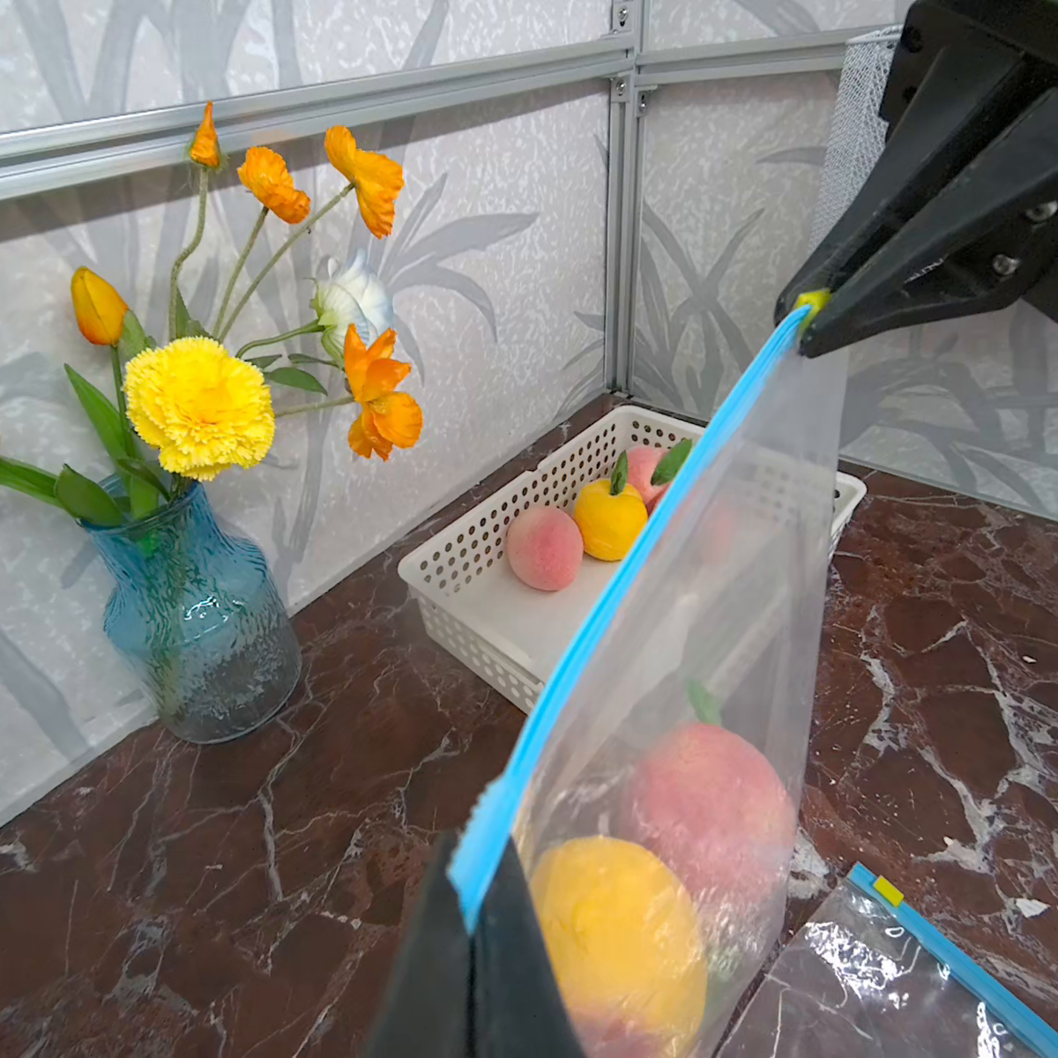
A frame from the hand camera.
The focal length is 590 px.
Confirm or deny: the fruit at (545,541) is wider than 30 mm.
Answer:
yep
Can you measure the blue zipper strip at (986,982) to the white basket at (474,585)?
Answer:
41.6 cm
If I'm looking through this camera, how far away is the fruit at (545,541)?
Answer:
54.2 cm
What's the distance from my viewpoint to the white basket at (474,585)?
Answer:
57.7 cm
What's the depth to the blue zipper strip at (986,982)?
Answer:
31.6 cm
